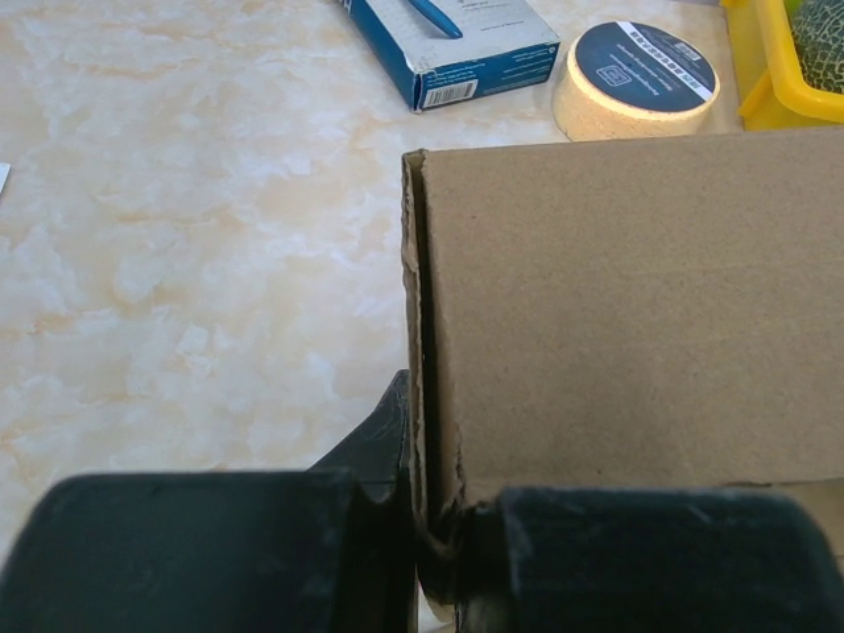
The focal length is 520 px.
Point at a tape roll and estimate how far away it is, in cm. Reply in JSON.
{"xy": [637, 82], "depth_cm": 33.1}
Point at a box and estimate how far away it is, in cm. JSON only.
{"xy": [505, 52], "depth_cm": 34.4}
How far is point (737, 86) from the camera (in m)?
0.40
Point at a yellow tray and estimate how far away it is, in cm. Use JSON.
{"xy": [778, 99], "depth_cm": 31.6}
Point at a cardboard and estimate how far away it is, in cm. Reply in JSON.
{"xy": [625, 303], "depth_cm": 8.0}
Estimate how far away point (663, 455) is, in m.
0.07
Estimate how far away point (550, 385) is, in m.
0.07
